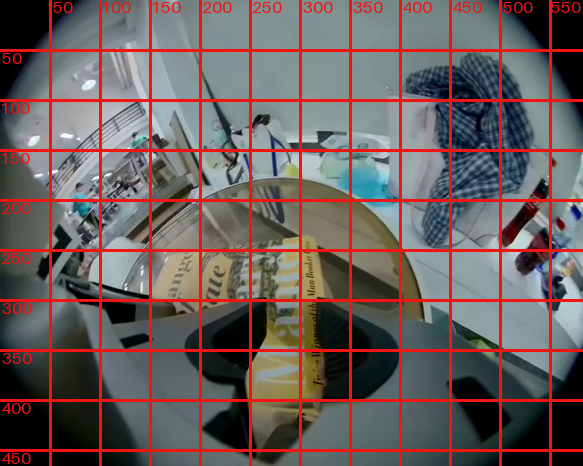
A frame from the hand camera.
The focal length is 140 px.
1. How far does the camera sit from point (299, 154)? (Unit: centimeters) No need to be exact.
64 centimetres
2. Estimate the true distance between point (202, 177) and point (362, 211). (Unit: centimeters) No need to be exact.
160 centimetres
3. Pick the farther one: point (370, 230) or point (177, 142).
point (177, 142)
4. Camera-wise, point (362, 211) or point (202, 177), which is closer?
point (362, 211)
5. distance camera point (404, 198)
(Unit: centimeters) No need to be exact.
27 centimetres
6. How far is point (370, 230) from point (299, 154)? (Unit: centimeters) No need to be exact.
59 centimetres
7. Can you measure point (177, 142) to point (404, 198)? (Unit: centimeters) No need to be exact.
237 centimetres
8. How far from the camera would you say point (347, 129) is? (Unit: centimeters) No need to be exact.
38 centimetres
